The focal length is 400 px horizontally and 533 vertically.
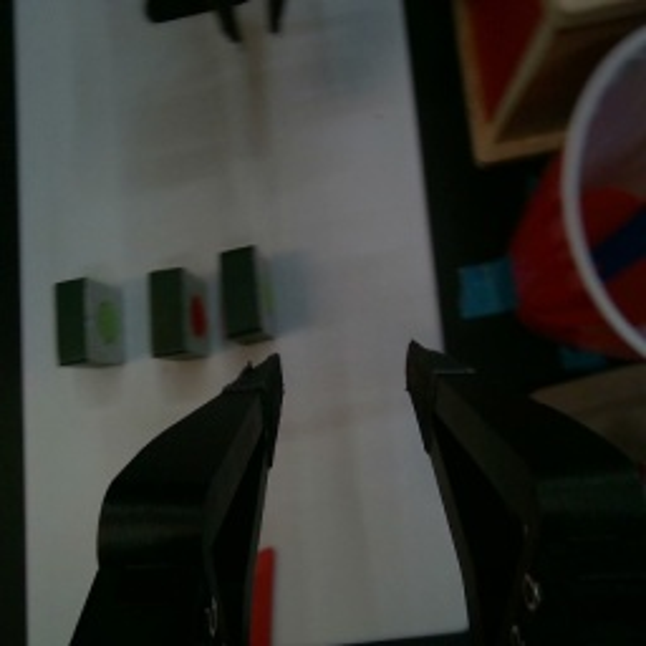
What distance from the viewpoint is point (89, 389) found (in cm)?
25.7

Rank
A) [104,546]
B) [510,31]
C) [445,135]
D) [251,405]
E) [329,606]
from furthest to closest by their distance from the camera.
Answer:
[445,135] → [329,606] → [510,31] → [251,405] → [104,546]

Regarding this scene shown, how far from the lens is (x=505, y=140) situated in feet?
0.788

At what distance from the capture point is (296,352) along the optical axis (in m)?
0.249

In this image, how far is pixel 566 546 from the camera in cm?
7.1

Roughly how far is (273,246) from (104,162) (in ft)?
0.424

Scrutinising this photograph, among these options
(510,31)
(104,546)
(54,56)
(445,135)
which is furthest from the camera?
(54,56)

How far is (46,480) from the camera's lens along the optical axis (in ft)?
0.832

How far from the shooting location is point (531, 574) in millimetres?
74

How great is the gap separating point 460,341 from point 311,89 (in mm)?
158

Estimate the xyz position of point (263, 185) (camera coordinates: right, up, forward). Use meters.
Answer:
(-0.041, 0.069, 0.261)

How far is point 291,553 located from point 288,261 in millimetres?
135

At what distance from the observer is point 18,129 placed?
27.9 cm

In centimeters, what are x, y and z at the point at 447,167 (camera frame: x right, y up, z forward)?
(7.9, 7.5, 25.3)

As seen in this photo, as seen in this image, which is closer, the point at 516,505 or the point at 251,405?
the point at 516,505

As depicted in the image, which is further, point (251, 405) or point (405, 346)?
point (405, 346)

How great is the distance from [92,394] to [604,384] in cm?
31.5

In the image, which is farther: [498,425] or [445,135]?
[445,135]

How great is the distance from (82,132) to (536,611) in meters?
0.325

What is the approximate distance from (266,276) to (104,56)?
177mm

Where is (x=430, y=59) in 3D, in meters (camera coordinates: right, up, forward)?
(0.070, 0.132, 0.261)

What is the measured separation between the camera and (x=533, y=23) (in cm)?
17.9

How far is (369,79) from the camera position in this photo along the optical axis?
0.263 m
